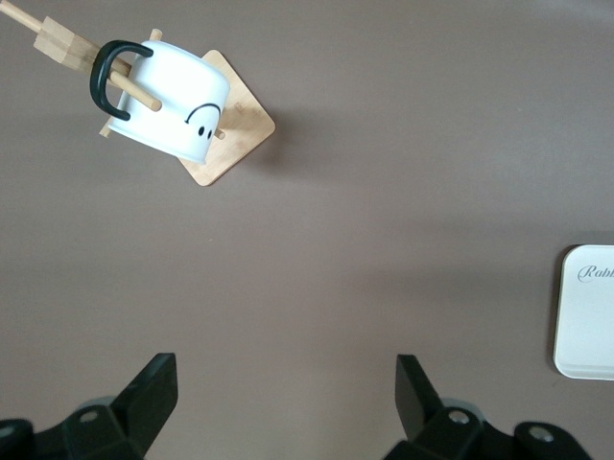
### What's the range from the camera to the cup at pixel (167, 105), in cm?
30.5 cm

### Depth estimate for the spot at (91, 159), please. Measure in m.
0.635 m

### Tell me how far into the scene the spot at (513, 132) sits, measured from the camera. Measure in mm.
571 mm

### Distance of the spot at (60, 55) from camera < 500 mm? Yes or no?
yes

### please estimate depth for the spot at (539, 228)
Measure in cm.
58.6 cm

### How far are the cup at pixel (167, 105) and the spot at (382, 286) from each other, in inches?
17.3 in

